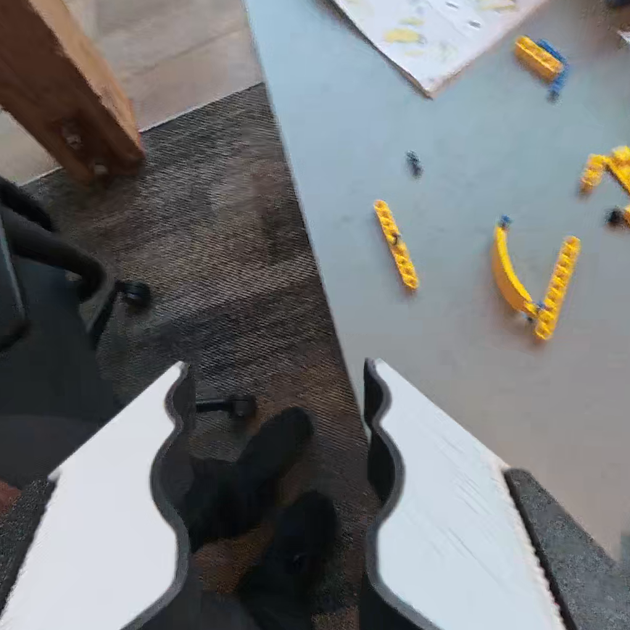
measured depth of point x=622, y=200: 374 mm
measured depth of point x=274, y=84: 457 mm
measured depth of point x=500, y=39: 433 mm
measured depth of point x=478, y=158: 403 mm
